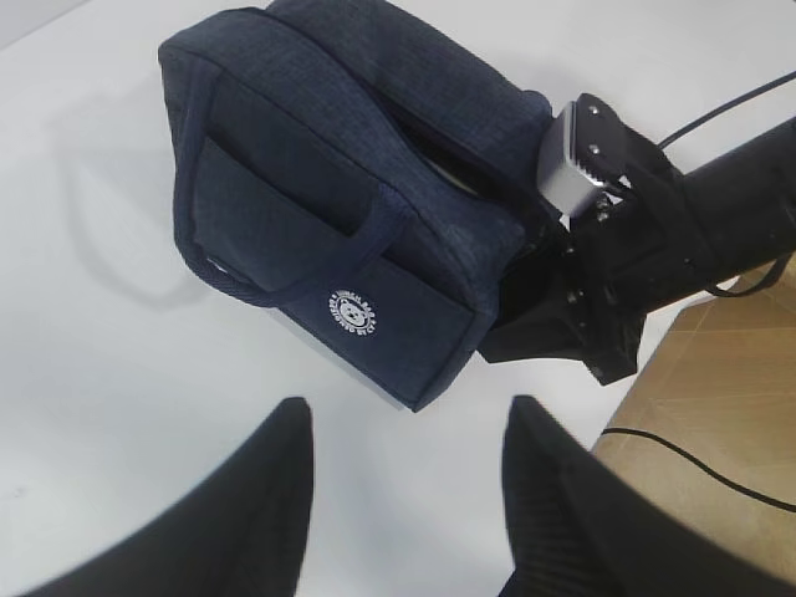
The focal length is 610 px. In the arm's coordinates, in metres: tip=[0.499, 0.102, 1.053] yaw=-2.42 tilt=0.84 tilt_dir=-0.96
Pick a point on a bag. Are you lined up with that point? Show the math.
Bag: at (319, 112)
Going straight down, the gripper lands at: (342, 548)
Offset right in the image ≈ -0.028 m
Offset up in the image ≈ 0.151 m
Image right, in the arm's axes = (cos(yaw), sin(yaw)) = (cos(-2.42), sin(-2.42)) = (-0.751, -0.661)
Image up, in the arm's axes = (-sin(yaw), cos(yaw)) = (0.661, -0.751)
Move = offset right × image right + offset up × image up = -0.028 × (-0.751, -0.661) + 0.151 × (0.661, -0.751) = (0.121, -0.095) m
Goal = tip + move = (0.499, 0.102) + (0.121, -0.095) = (0.620, 0.007) m
Distance to move = √(0.121² + (-0.095)²) = 0.154 m
Lined up (within 0.02 m)? 0.154 ≥ 0.02, so no
